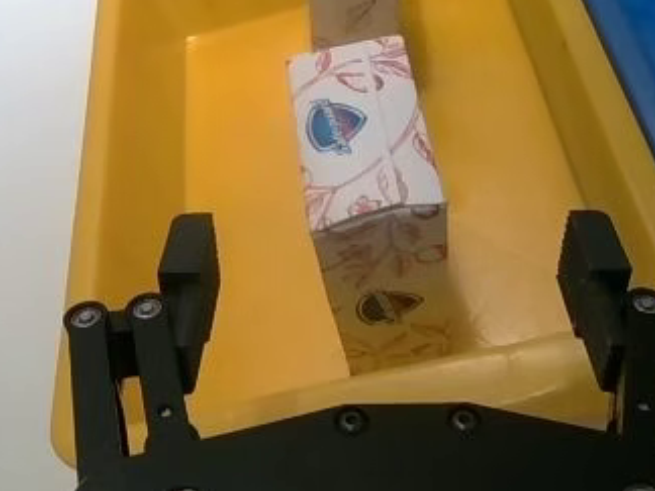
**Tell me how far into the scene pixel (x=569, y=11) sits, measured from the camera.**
The camera is 0.258 m from pixel (x=569, y=11).

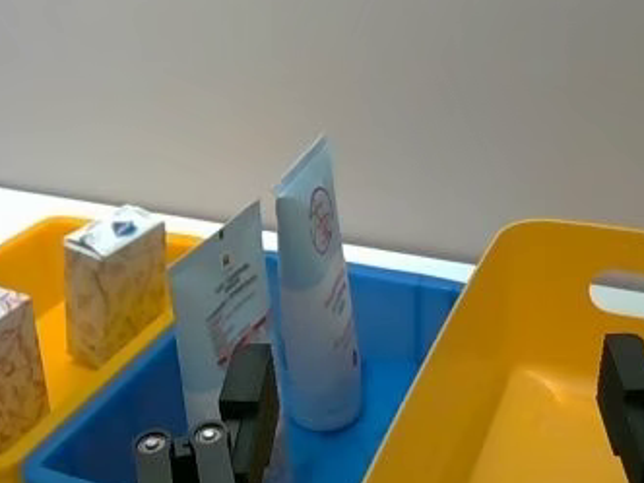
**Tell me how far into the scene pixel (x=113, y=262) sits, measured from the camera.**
The camera is 0.474 m from pixel (x=113, y=262).

